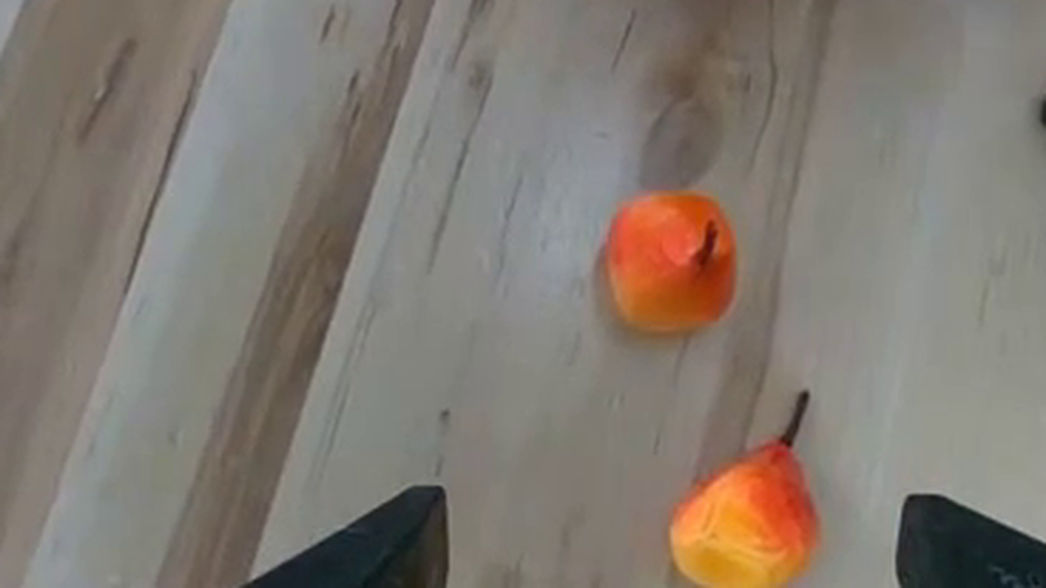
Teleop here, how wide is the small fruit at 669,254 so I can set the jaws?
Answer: 0.027 metres
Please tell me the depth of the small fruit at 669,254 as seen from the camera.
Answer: The camera is 0.189 metres from the small fruit at 669,254.
